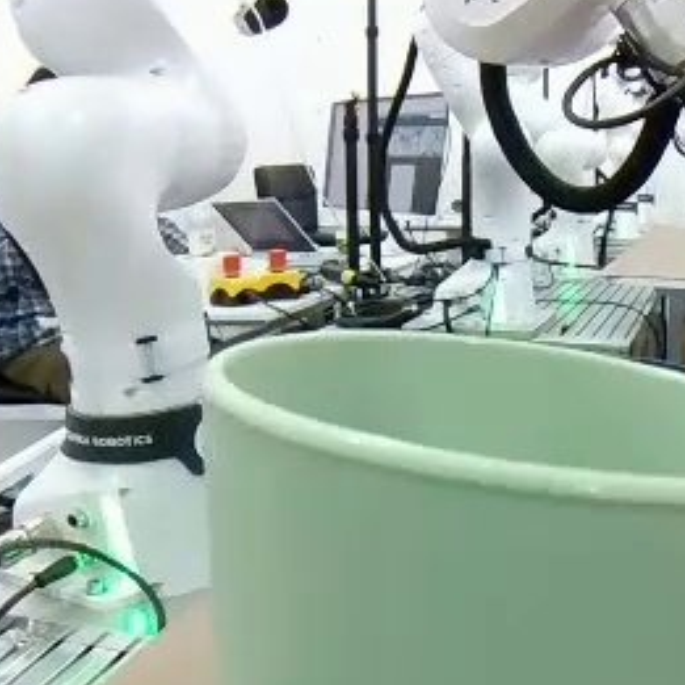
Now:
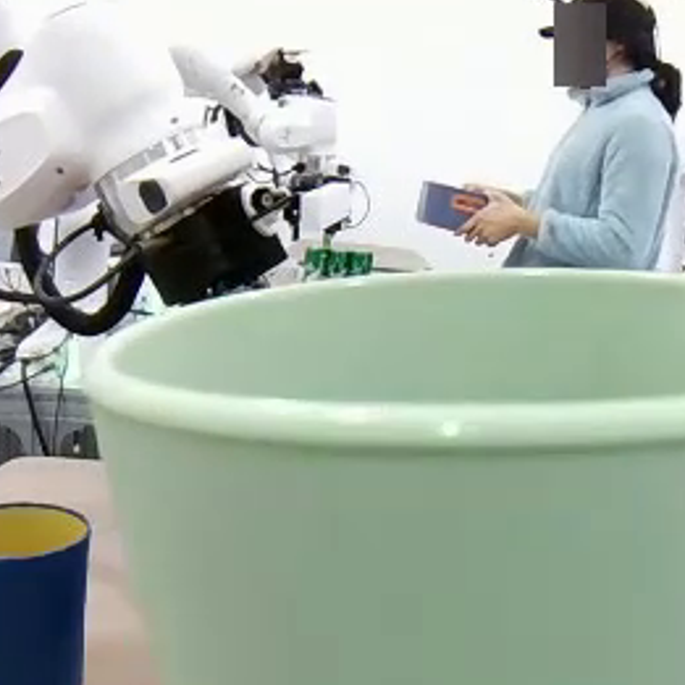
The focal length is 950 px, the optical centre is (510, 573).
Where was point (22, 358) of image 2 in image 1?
[443, 299]
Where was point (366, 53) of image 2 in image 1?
out of view
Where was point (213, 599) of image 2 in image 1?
moved
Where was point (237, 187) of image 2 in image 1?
out of view
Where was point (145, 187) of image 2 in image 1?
out of view
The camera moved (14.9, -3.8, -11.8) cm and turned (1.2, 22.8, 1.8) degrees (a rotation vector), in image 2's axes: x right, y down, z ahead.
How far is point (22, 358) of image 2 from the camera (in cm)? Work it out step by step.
Match in image 1: (443, 299)
Lens distortion: too large to triangulate
Estimated depth ≈ 160.0 cm
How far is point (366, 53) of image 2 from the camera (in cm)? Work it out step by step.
Match in image 1: out of view, so can't triangulate
Estimated depth ≈ 385.2 cm
